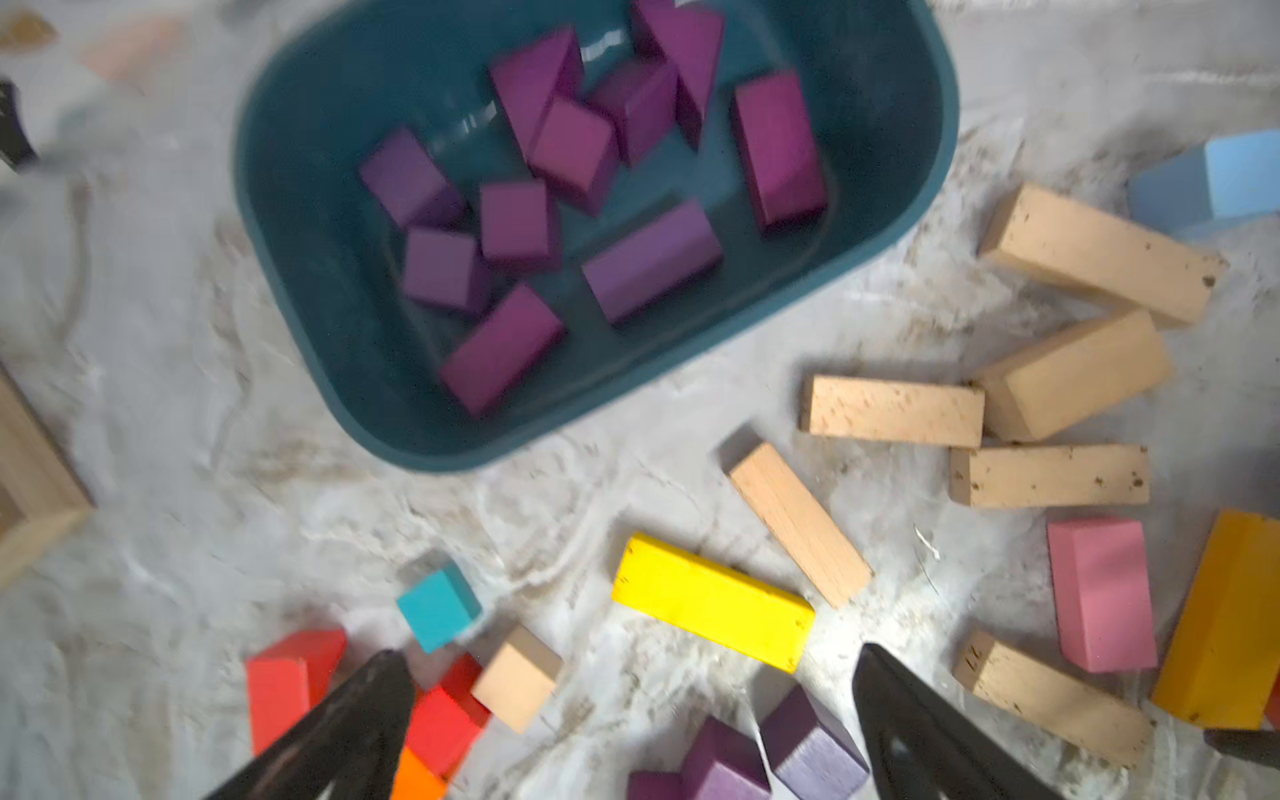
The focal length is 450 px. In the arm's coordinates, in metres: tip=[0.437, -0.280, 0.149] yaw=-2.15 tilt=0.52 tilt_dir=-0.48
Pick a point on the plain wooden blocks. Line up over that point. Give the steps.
Plain wooden blocks: at (894, 411)
Spot straight below the gripper: (647, 542)
Offset right in the picture ≈ 0.114 m
Offset up in the picture ≈ 0.056 m
Picture right, in the arm's axes = (cos(yaw), sin(yaw)) = (cos(-2.15), sin(-2.15)) = (-0.547, -0.837)
Picture up, in the arm's axes = (-sin(yaw), cos(yaw)) = (0.837, -0.547)
Move = offset right × picture right + offset up × picture up = 0.114 × (-0.547, -0.837) + 0.056 × (0.837, -0.547) = (-0.015, -0.126) m
Target = tip + move = (0.437, -0.280) + (-0.015, -0.126) = (0.422, -0.406) m
Distance to move = √((-0.015)² + (-0.126)²) = 0.127 m
Lined up already (within 0.02 m)? 0.127 ≥ 0.02, so no
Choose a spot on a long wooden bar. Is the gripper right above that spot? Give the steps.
Long wooden bar: at (714, 602)
Spot straight below the gripper: (647, 542)
Offset right in the picture ≈ 0.031 m
Offset up in the picture ≈ -0.026 m
Picture right, in the arm's axes = (cos(yaw), sin(yaw)) = (cos(-2.15), sin(-2.15)) = (-0.547, -0.837)
Picture up, in the arm's axes = (-sin(yaw), cos(yaw)) = (0.837, -0.547)
Move = offset right × picture right + offset up × picture up = 0.031 × (-0.547, -0.837) + (-0.026) × (0.837, -0.547) = (-0.039, -0.012) m
Target = tip + move = (0.437, -0.280) + (-0.039, -0.012) = (0.398, -0.292) m
Distance to move = √((-0.039)² + (-0.012)²) = 0.041 m
Lined up (within 0.02 m)? 0.041 ≥ 0.02, so no
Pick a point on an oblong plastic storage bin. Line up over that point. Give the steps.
Oblong plastic storage bin: at (901, 104)
Spot straight below the gripper: (647, 542)
Offset right in the picture ≈ 0.100 m
Offset up in the picture ≈ 0.166 m
Picture right, in the arm's axes = (cos(yaw), sin(yaw)) = (cos(-2.15), sin(-2.15)) = (-0.547, -0.837)
Picture up, in the arm's axes = (-sin(yaw), cos(yaw)) = (0.837, -0.547)
Move = offset right × picture right + offset up × picture up = 0.100 × (-0.547, -0.837) + 0.166 × (0.837, -0.547) = (0.084, -0.175) m
Target = tip + move = (0.437, -0.280) + (0.084, -0.175) = (0.521, -0.455) m
Distance to move = √(0.084² + (-0.175)²) = 0.194 m
Lined up already (within 0.02 m)? 0.194 ≥ 0.02, so no
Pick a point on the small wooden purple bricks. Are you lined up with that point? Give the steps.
Small wooden purple bricks: at (651, 261)
Spot straight below the gripper: (647, 542)
Offset right in the picture ≈ 0.003 m
Offset up in the picture ≈ 0.121 m
Picture right, in the arm's axes = (cos(yaw), sin(yaw)) = (cos(-2.15), sin(-2.15)) = (-0.547, -0.837)
Picture up, in the arm's axes = (-sin(yaw), cos(yaw)) = (0.837, -0.547)
Move = offset right × picture right + offset up × picture up = 0.003 × (-0.547, -0.837) + 0.121 × (0.837, -0.547) = (0.100, -0.069) m
Target = tip + move = (0.437, -0.280) + (0.100, -0.069) = (0.537, -0.349) m
Distance to move = √(0.100² + (-0.069)²) = 0.121 m
Lined up (within 0.02 m)? 0.121 ≥ 0.02, so no
